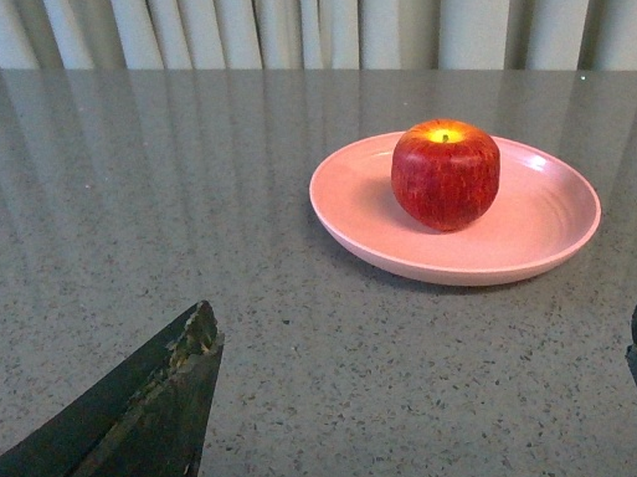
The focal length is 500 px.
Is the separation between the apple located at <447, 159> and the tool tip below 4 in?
No.
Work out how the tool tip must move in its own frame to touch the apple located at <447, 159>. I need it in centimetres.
Right by 3.7 cm, down by 5.7 cm and forward by 19.3 cm.
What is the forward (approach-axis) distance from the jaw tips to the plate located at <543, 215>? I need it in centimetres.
Roughly 22.1 cm.
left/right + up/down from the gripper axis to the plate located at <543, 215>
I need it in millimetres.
Right by 113 mm and down by 113 mm.
